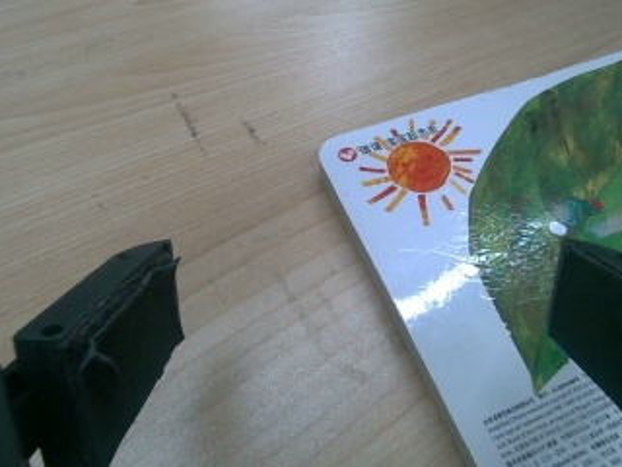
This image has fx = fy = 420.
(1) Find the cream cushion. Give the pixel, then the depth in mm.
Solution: Not in this picture
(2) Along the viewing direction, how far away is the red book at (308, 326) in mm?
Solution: Red book not visible
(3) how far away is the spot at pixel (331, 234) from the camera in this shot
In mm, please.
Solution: 147
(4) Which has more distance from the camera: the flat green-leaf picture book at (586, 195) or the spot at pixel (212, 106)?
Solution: spot at pixel (212, 106)
